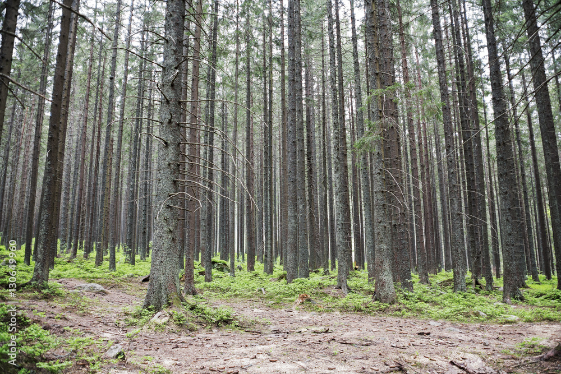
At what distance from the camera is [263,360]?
4297 mm

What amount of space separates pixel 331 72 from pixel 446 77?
4.57m

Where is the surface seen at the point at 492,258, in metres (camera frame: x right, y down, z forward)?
(29.05, 9.75, 41.94)

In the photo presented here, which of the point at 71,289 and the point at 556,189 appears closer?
the point at 71,289

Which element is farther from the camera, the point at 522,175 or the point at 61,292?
the point at 522,175

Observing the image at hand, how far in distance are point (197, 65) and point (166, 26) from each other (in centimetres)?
329

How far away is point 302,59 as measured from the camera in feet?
52.0

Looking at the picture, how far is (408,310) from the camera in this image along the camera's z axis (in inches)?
347

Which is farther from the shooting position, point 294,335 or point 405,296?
point 405,296

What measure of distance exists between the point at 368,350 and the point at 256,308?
492 cm

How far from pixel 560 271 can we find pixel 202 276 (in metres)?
15.4

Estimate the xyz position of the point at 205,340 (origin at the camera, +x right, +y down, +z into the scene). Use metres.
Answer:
(-1.31, 2.67, 5.32)

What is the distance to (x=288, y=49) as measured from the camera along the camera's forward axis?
510 inches

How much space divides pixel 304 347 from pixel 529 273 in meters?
28.0

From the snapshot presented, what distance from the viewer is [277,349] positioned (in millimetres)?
4867

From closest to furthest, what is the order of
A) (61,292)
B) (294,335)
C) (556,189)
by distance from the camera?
(294,335) → (61,292) → (556,189)

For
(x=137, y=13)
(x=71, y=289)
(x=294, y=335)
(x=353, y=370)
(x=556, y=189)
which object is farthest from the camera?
(x=137, y=13)

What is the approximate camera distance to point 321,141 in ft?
92.7

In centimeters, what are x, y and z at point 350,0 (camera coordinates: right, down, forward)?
(374, -993, 1630)

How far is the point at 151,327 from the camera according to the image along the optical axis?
18.4 ft

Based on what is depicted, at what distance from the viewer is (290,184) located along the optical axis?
12906mm

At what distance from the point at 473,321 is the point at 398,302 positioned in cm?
191

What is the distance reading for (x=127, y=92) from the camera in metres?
18.5
